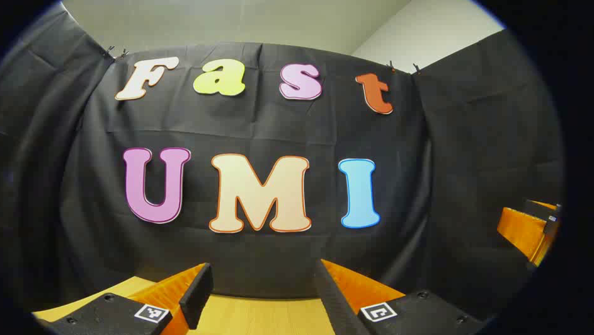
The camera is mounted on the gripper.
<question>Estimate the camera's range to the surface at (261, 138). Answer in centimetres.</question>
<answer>71.0</answer>
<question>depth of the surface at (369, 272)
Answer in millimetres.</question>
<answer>681</answer>
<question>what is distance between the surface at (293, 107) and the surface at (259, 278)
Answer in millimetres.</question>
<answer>753</answer>
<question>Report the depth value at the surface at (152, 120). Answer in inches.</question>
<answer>24.6</answer>
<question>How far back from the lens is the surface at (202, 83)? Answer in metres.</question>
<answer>0.725</answer>
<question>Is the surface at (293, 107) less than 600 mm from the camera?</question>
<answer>No</answer>
